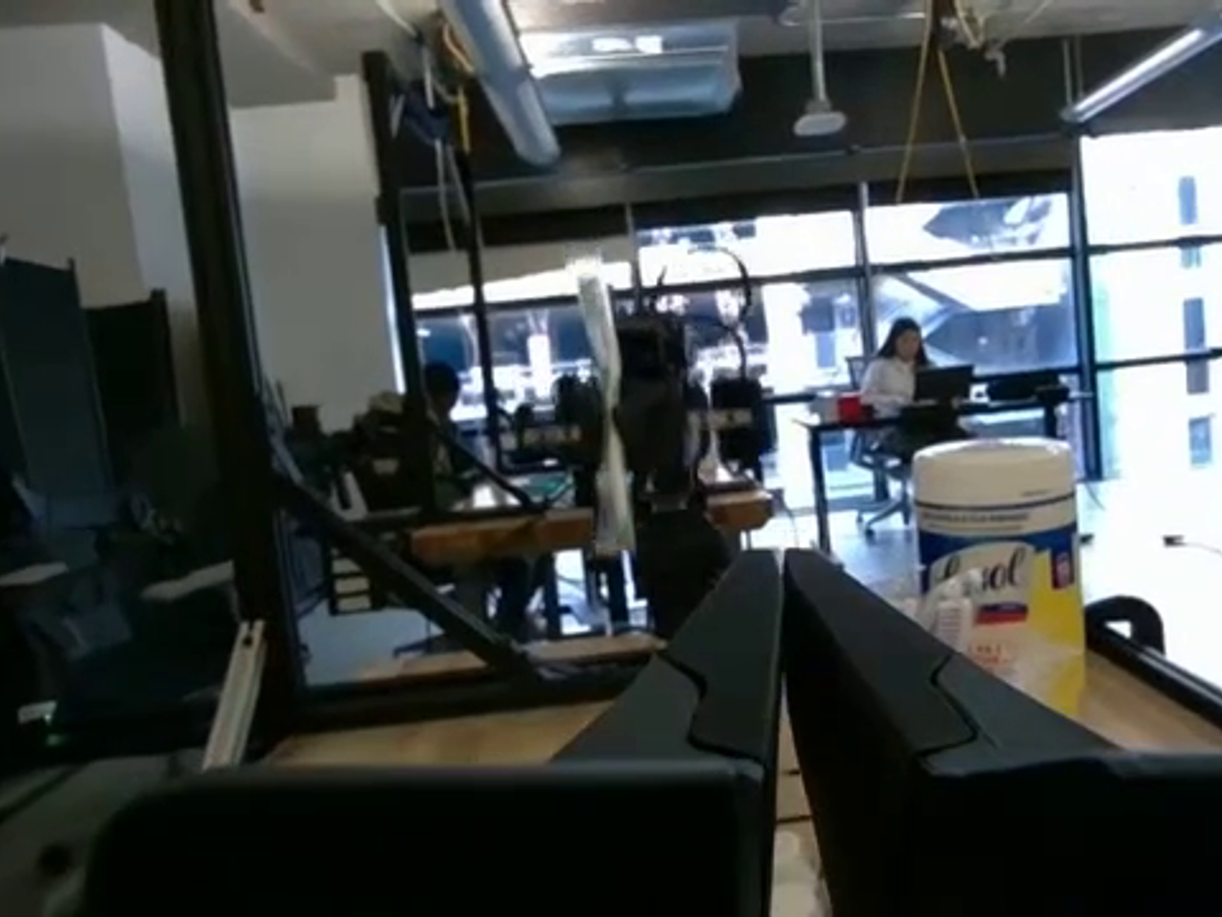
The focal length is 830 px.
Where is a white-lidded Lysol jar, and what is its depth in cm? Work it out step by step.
Pixel: (999, 533)
Edges: (919, 579), (1077, 575)
Span in the image = √((1077 - 919)² + (579 - 575)²) = 158 px
True span ≈ 9.9 cm
Distance = focal length · true span / span in the image = 830 · 9.9 / 158 = 52.0 cm
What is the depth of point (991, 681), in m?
0.07
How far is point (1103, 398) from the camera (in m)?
4.54
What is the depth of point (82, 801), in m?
2.43
